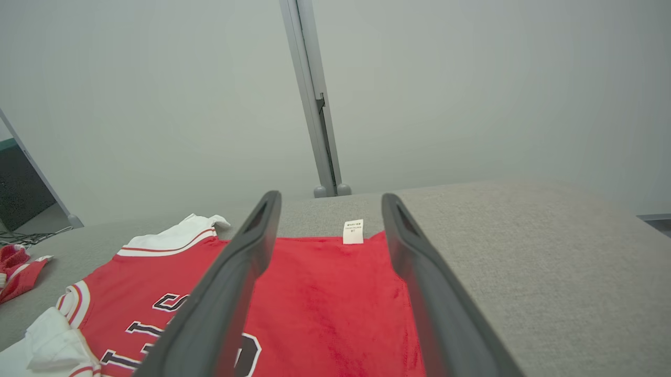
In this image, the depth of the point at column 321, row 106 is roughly 66.2 cm.
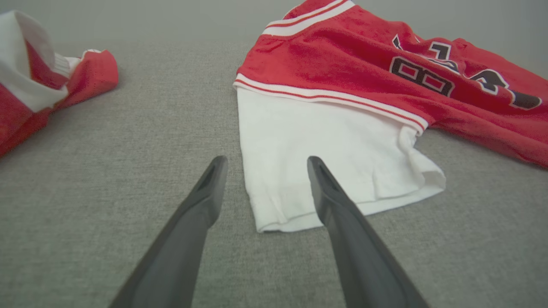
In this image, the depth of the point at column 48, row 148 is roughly 14.0 cm.
